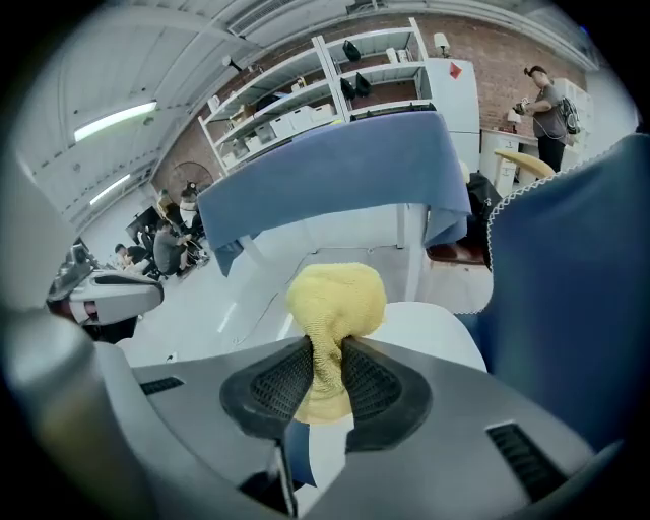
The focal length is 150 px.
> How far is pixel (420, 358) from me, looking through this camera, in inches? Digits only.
2.5
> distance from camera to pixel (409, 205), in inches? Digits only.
14.7
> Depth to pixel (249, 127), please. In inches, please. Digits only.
62.3
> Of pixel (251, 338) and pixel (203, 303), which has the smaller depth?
pixel (251, 338)
